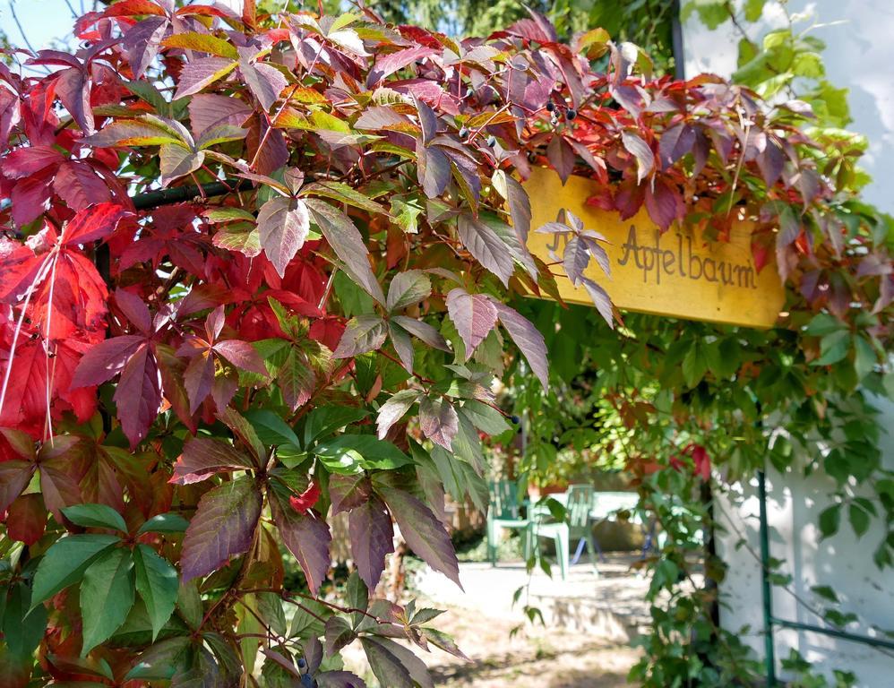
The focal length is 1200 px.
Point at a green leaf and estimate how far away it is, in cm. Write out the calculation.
Location: (106, 597)
Opposite edges: (84, 656), (120, 547)
Size in the image = √((120 - 84)² + (656 - 547)²) = 115 px
True size ≈ 10.5 cm
Depth = focal length × true size / size in the image = 1200 × 10.5 / 115 = 109.6 cm
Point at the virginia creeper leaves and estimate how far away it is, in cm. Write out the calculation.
Location: (220, 528)
Opposite edges: (184, 581), (253, 482)
Size in the image = √((253 - 184)² + (581 - 482)²) = 121 px
True size ≈ 11.5 cm
Depth = focal length × true size / size in the image = 1200 × 11.5 / 121 = 114.0 cm
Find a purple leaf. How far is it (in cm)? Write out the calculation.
Location: (347, 245)
Opposite edges: (312, 198), (384, 302)
Size in the image = √((384 - 312)² + (302 - 198)²) = 126 px
True size ≈ 12.6 cm
Depth = focal length × true size / size in the image = 1200 × 12.6 / 126 = 120.0 cm
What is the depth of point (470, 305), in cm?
130.9
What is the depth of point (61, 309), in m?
1.219
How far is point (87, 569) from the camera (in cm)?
111.7
